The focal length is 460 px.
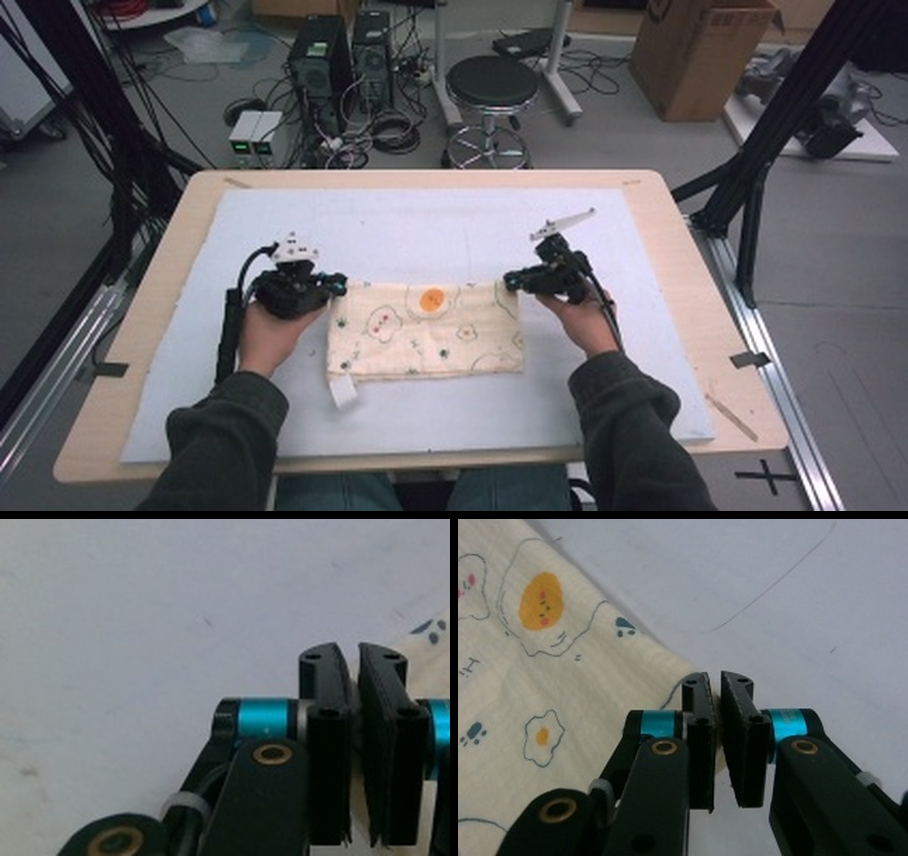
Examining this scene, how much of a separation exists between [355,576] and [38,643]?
138 mm

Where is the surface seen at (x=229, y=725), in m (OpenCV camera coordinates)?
(0.001, 0.007, 0.087)

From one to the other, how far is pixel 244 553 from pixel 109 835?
17.4cm

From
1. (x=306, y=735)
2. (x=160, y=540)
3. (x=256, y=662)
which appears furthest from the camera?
(x=160, y=540)

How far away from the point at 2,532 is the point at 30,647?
2.99 inches

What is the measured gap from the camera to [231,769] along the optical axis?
70mm

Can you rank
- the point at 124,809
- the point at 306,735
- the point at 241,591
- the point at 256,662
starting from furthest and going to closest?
the point at 241,591 > the point at 256,662 > the point at 124,809 > the point at 306,735

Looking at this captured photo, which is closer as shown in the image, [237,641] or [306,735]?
[306,735]

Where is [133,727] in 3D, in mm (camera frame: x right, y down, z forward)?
(-32, 14, 173)

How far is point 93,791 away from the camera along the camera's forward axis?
0.16 metres

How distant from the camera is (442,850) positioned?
2.79 inches

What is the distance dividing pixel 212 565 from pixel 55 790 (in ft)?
0.37

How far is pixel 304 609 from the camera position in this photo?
0.19 m

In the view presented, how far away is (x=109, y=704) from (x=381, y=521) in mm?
156

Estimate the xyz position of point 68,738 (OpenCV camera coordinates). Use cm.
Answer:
(-5.4, 1.7, 17.4)

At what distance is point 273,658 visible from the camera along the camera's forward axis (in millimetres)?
182

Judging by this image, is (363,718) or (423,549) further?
(423,549)

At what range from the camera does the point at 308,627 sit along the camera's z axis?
0.618 ft

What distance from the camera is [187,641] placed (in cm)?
19.1

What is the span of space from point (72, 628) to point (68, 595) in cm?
1.9

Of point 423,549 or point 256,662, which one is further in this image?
point 423,549

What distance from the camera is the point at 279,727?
0.282ft

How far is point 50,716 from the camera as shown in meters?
0.18
